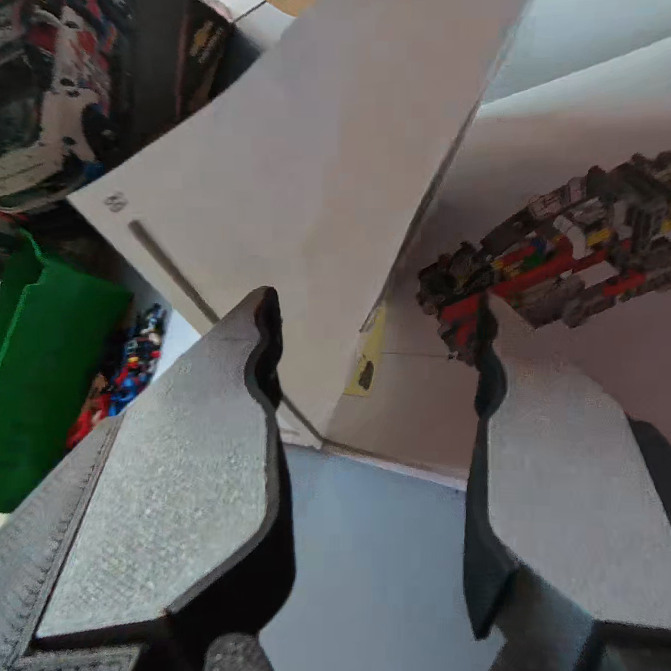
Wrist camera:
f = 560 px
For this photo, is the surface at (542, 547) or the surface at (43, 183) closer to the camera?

surface at (542, 547)

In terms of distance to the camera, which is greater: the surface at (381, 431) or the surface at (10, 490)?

surface at (10, 490)

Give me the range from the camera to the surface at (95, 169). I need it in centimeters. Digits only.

73.5

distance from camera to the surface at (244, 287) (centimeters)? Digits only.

17.2

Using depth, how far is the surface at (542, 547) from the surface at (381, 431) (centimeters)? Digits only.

21.3

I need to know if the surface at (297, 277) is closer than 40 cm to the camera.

Yes.

